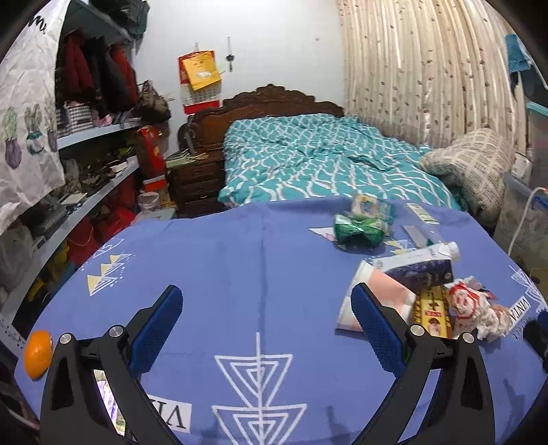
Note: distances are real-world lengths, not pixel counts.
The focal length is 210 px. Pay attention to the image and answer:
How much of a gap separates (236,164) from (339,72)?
1970 millimetres

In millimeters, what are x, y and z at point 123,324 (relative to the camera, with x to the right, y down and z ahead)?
(-215, 139, 232)

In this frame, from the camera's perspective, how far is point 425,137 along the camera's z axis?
3.958 ft

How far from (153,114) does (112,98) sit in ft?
1.769

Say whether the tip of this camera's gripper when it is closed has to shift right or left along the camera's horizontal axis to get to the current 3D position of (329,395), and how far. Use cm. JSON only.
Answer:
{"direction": "right", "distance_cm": 6.3}

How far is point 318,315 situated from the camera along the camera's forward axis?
0.257 meters

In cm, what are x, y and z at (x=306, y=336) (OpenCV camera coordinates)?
(4.5, 12.9, 23.0)

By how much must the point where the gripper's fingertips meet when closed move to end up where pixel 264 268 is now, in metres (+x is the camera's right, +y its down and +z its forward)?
(-0.007, 0.030, 0.217)

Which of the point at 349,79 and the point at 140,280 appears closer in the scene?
the point at 140,280

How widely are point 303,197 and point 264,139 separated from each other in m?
1.231

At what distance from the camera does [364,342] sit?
0.210m

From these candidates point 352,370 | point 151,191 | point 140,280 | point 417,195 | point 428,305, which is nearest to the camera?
point 352,370

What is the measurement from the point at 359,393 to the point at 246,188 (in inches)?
23.71

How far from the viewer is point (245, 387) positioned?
0.574 feet

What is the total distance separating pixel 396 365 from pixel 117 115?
189.7 centimetres

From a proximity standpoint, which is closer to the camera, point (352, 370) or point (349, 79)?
point (352, 370)

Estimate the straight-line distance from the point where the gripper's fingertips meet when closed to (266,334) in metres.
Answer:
0.141

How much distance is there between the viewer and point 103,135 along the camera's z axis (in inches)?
41.40

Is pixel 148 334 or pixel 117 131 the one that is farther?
pixel 117 131

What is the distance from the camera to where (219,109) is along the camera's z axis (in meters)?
1.832

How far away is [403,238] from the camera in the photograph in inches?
16.03

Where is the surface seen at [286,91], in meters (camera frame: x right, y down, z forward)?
(0.185, -1.452, 1.860)

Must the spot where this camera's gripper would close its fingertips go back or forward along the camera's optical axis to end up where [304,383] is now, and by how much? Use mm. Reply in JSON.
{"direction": "forward", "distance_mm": 45}

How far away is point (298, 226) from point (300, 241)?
2.44 inches

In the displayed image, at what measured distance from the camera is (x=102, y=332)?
0.686 ft

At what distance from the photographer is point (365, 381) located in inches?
6.52

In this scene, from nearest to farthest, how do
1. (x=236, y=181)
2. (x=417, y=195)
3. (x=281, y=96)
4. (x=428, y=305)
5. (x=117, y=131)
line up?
(x=428, y=305), (x=417, y=195), (x=236, y=181), (x=117, y=131), (x=281, y=96)
